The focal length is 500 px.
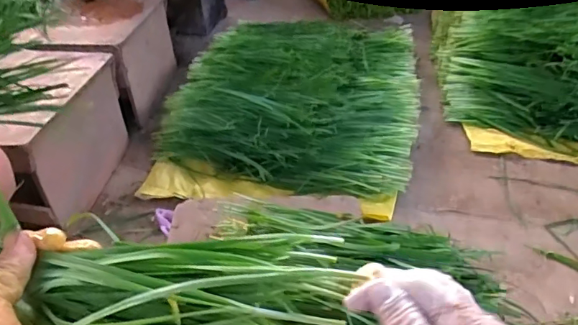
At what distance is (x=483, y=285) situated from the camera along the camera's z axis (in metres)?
0.645

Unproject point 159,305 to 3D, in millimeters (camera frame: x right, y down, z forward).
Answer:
(-78, 87, 301)

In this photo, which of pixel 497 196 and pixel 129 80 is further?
pixel 129 80

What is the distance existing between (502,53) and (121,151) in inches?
40.36

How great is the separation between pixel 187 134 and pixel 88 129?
227mm

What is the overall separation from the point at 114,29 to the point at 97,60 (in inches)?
7.86

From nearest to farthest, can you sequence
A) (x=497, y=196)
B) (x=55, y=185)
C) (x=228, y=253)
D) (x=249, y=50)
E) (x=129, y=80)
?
(x=228, y=253), (x=55, y=185), (x=497, y=196), (x=129, y=80), (x=249, y=50)

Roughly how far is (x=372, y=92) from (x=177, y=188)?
537 mm

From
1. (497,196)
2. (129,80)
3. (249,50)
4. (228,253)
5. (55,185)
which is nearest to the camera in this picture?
(228,253)

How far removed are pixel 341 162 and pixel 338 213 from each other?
0.345 metres

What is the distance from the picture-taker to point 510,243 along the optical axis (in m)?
0.993

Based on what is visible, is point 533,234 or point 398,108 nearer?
point 533,234

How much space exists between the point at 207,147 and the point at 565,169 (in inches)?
33.17

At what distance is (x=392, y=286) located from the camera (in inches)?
10.86

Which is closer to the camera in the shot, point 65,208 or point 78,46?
point 65,208

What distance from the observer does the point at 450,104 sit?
1.329 metres

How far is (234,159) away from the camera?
1.138 m

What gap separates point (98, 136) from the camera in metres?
1.109

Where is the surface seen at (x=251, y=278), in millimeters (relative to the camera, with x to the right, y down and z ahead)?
(-23, 71, 301)

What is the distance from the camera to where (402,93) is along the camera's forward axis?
1.250 metres

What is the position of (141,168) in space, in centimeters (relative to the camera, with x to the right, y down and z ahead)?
(-37.5, 1.6, 125.6)

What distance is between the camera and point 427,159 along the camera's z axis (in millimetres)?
1219

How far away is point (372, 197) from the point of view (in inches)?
43.25
